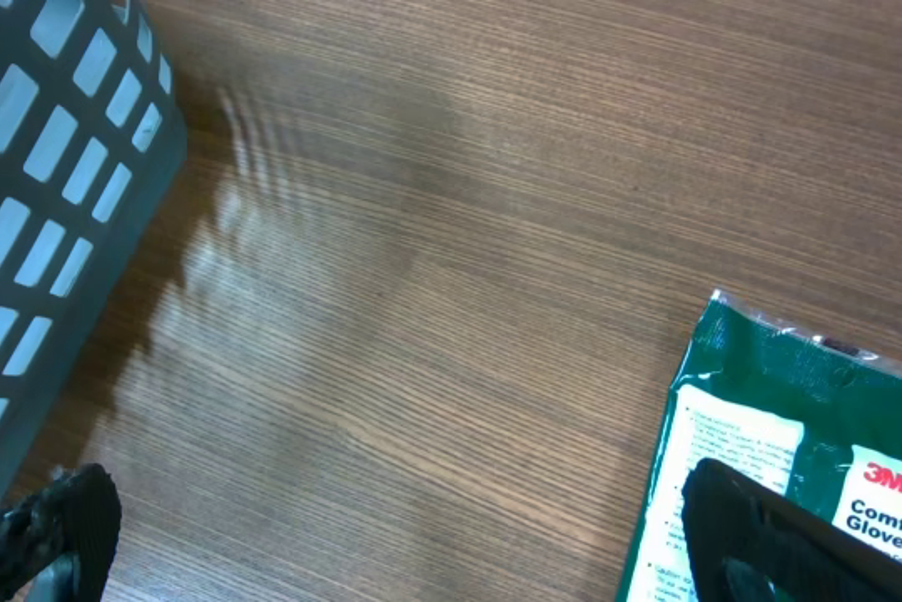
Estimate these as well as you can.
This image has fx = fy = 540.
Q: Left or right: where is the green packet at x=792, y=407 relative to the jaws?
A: right
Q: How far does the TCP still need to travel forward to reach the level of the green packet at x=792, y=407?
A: about 4.7 in
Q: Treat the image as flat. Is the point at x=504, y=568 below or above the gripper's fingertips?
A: below
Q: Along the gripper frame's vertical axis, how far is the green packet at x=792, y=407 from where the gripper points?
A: down: 2.8 in
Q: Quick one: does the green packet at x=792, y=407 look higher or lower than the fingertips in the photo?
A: higher
